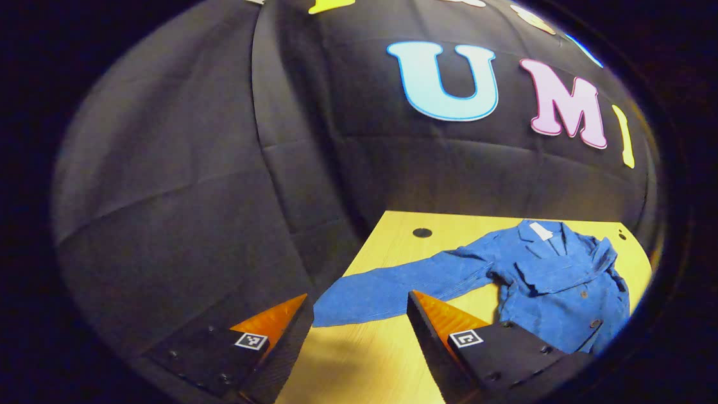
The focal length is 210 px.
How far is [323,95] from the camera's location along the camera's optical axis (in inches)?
22.93

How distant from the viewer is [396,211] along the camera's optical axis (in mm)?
734

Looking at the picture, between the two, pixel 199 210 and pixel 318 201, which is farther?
pixel 318 201

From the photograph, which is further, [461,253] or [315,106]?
[315,106]

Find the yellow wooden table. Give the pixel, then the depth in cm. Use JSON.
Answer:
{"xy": [364, 363], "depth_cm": 20.1}

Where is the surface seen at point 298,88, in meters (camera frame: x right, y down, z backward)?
(-0.201, -0.439, -0.571)

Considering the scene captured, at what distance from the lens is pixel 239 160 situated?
51.4 cm

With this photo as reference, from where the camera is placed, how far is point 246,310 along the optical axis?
0.493 metres

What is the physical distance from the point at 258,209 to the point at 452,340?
0.626 meters

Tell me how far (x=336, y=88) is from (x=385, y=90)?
0.514 ft

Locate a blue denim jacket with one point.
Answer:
(553,280)

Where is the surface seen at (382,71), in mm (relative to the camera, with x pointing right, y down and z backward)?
(72, -449, -498)

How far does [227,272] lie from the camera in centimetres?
46.5

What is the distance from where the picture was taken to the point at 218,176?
45.9 centimetres

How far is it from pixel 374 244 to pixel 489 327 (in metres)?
0.493

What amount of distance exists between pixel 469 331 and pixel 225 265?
59.8 centimetres

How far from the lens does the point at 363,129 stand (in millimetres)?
616

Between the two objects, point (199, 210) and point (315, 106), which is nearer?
point (199, 210)

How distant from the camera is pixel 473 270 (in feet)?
1.225
